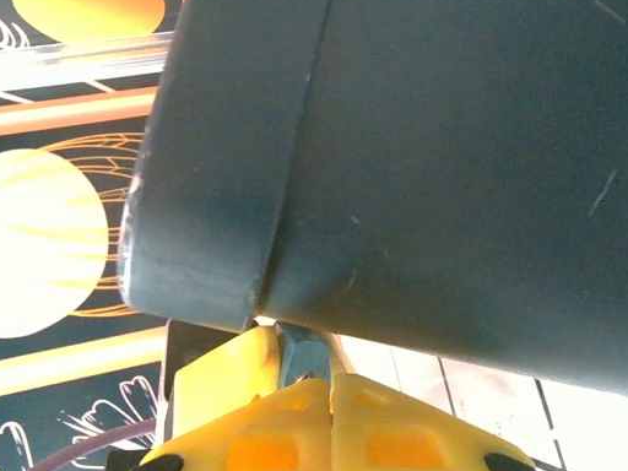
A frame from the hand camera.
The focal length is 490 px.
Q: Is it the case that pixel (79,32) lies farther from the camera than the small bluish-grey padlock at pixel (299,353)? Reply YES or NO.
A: YES
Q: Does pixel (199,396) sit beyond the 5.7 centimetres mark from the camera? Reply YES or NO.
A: YES
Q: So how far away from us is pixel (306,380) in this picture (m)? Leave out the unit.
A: 0.087
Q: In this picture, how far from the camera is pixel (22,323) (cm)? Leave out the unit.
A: 63.0
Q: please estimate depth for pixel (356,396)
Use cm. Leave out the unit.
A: 8.1
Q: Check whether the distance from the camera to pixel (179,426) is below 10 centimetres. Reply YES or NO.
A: NO
